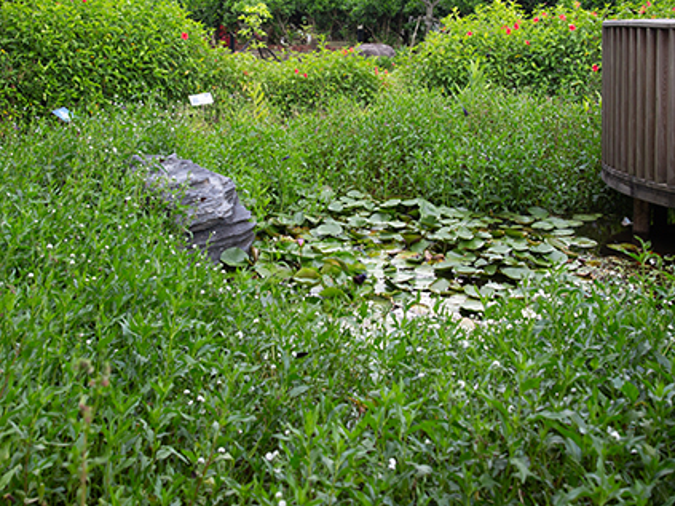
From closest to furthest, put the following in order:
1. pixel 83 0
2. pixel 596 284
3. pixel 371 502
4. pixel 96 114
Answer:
pixel 371 502 < pixel 596 284 < pixel 96 114 < pixel 83 0

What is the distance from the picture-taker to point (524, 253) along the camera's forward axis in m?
4.66

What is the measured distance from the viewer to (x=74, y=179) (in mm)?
4076

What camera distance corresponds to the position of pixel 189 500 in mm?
1729

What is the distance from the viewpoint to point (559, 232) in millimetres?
5069

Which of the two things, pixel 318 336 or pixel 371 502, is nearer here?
pixel 371 502

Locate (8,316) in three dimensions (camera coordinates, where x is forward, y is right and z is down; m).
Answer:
(2.26, -0.82, 0.16)

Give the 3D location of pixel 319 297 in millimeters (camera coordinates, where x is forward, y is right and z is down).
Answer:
(3772, -73, 186)

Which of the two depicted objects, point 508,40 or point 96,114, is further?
point 508,40

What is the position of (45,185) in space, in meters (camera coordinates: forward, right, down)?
(4.16, -1.36, -0.32)

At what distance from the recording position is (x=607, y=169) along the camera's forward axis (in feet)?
17.4

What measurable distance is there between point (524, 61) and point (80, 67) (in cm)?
436

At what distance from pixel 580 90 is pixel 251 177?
14.5 ft

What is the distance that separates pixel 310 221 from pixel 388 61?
22.7ft

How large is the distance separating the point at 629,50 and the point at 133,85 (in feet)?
13.8

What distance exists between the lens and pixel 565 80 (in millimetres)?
8483

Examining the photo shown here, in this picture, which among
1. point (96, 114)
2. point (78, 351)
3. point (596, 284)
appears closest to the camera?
point (78, 351)

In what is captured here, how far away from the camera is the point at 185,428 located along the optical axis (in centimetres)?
204

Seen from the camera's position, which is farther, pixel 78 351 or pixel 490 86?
pixel 490 86

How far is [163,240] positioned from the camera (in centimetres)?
354

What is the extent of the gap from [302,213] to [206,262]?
66.2 inches

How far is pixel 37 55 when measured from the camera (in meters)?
7.15

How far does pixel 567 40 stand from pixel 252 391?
740 centimetres
